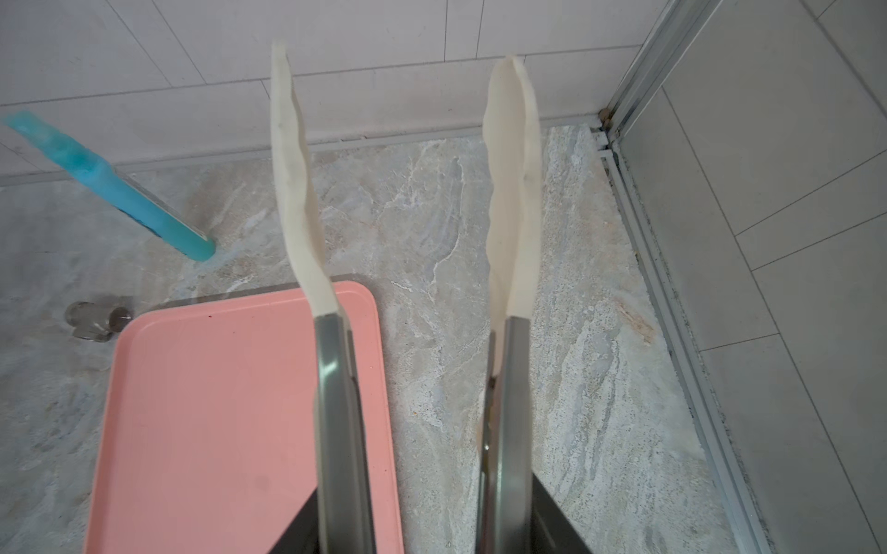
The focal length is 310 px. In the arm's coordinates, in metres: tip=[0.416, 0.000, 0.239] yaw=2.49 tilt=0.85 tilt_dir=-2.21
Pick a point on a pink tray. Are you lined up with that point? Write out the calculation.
Pink tray: at (208, 478)
Spot straight below the gripper: (427, 446)
Offset right in the image ~ -0.204 m
Offset up in the image ~ -0.023 m
Image right, in the arm's axes = (cos(yaw), sin(yaw)) = (cos(2.49), sin(2.49)) = (-0.795, 0.606)
Image up, in the arm's axes = (-sin(yaw), cos(yaw)) = (-0.606, -0.795)
Move = offset right * image right + offset up * image up = -0.204 * (-0.795, 0.606) + (-0.023) * (-0.606, -0.795) = (0.176, -0.105) m
Goal = tip + move = (0.416, 0.000) + (0.176, -0.105) = (0.592, -0.105) m
Length of the move = sqrt(0.176**2 + (-0.105)**2) = 0.205 m
Lined up (within 0.02 m)? 0.205 >= 0.02, so no
